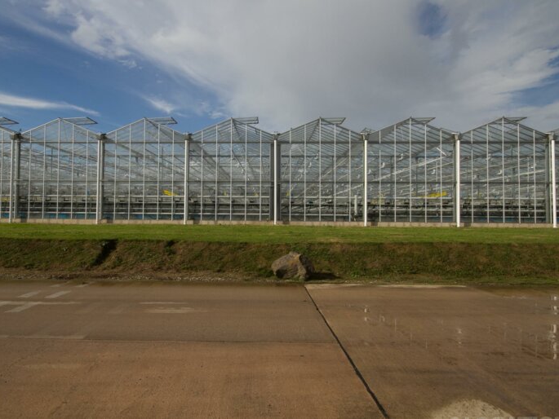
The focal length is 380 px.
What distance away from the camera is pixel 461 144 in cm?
3364

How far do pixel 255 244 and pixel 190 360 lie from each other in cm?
1029

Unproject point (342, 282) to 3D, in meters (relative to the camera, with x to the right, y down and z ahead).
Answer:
(1.94, 2.28, 12.05)

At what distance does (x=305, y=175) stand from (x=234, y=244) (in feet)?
62.3

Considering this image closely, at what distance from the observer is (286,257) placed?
12.7 metres

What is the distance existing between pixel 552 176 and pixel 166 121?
109 feet

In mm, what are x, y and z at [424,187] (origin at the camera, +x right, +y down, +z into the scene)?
(12401, -1924, 33584)

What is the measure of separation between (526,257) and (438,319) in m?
9.38

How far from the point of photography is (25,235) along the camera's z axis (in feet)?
56.1

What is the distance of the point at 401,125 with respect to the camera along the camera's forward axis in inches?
1316

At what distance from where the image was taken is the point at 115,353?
17.7 ft

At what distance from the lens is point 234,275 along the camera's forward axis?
12.7 m

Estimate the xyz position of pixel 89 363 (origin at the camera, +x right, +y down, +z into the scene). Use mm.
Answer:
(-2560, 2069, 5005)

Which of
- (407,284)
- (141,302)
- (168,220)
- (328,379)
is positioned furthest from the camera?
(168,220)

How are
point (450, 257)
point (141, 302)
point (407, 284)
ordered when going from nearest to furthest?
point (141, 302)
point (407, 284)
point (450, 257)

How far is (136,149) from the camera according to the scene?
33.3m

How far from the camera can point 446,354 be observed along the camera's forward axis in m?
5.73

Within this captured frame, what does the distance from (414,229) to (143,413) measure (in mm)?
24953

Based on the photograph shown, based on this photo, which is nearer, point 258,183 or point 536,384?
point 536,384

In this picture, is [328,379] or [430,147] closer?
[328,379]

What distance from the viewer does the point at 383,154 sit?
1329 inches

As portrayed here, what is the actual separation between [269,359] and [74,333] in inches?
134

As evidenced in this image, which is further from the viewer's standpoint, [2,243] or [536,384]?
[2,243]
